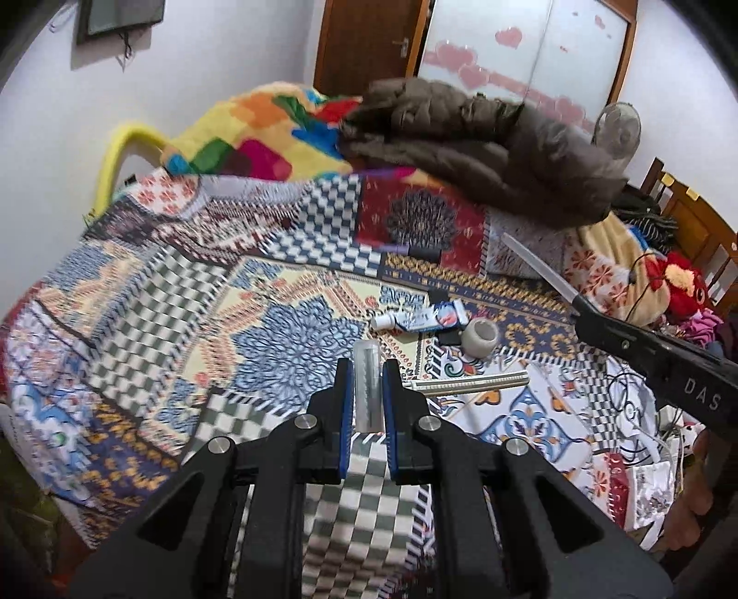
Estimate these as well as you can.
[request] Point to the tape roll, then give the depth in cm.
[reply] <480, 339>, 26.3 centimeters
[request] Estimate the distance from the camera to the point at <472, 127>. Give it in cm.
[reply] approximately 36.6 centimeters
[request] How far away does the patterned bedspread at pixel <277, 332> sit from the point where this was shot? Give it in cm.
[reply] approximately 26.3 centimeters
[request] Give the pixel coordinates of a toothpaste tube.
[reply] <420, 318>
